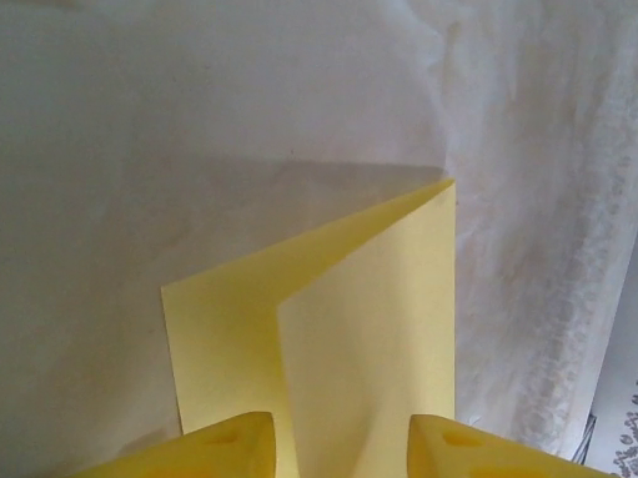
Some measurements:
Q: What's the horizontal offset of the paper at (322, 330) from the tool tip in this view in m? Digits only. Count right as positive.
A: -0.004
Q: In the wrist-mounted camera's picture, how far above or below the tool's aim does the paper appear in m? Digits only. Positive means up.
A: +0.019
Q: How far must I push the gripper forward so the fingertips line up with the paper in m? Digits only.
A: 0.008
